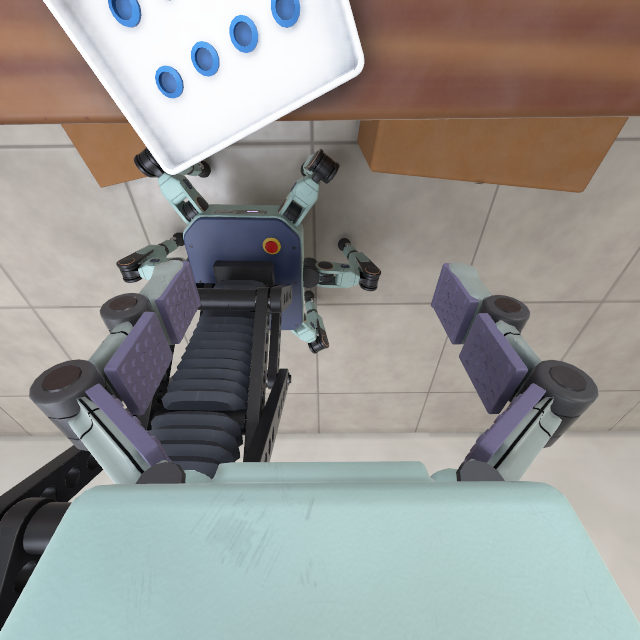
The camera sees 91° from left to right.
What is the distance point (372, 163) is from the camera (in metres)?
0.678

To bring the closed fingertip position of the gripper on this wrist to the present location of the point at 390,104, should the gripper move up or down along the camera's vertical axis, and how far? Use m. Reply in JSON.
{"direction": "up", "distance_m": 0.140}

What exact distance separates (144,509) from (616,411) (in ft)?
8.298

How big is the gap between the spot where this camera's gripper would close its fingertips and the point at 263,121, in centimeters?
14.7

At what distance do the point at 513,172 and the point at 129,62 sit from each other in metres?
0.746

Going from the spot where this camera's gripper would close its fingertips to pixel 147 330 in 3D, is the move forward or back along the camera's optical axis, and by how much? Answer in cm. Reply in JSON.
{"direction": "back", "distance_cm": 3.9}

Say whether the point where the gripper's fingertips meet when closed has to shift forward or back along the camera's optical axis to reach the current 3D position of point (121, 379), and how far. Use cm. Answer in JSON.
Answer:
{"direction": "back", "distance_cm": 5.2}

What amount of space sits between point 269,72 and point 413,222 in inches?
37.88

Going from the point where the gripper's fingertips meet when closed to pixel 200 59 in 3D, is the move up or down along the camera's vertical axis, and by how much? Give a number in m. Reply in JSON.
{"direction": "up", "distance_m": 0.157}

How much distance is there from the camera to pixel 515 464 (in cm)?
7.2

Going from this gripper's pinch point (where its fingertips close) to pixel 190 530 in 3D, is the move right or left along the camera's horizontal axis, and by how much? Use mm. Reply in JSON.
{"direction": "left", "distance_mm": 17}

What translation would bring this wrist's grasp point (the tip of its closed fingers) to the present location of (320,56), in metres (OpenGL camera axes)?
(0.002, 0.158, -0.068)

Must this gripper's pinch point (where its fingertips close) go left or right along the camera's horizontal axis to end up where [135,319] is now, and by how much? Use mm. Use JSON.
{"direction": "left", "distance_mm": 60}

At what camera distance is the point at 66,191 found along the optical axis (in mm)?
1019

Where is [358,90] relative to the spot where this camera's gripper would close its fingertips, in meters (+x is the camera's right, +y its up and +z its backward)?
(0.029, 0.147, -0.083)

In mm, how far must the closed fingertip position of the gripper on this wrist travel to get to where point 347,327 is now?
1262

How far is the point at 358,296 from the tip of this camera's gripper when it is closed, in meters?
1.162

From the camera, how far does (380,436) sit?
1.928 metres

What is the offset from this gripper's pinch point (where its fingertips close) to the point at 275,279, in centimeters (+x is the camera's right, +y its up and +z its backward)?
(-12.6, 9.9, -75.1)

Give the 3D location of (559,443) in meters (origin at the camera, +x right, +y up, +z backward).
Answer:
(1.443, -0.744, -1.880)
